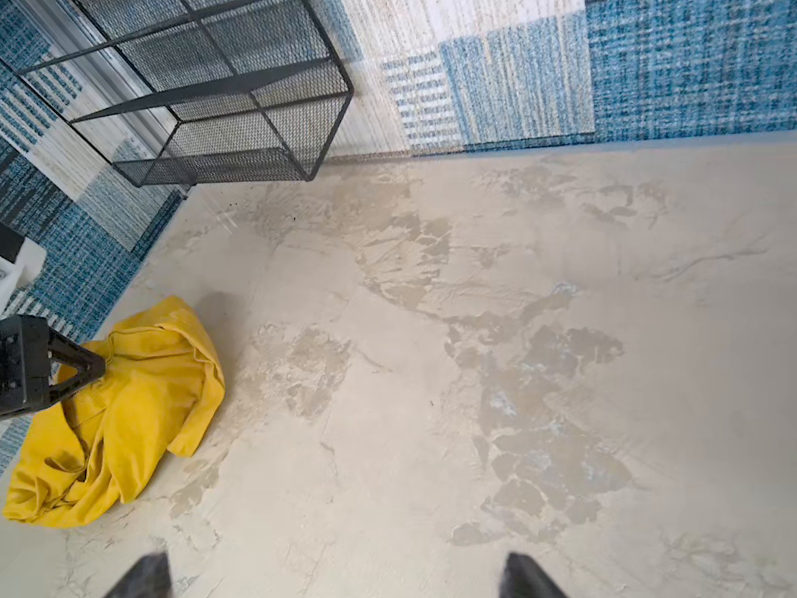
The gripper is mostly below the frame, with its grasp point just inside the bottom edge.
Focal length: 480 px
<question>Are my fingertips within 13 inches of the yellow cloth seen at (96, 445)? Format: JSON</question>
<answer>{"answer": false}</answer>
